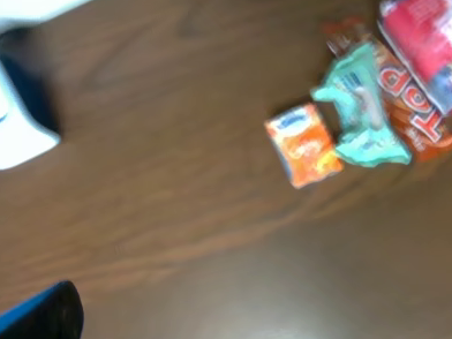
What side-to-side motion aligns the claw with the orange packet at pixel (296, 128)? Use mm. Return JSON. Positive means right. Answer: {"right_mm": 37}
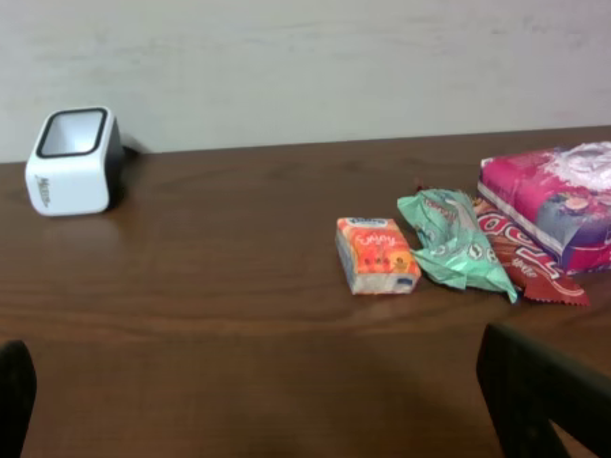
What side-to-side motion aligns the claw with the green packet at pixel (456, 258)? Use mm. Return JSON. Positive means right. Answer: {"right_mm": 159}
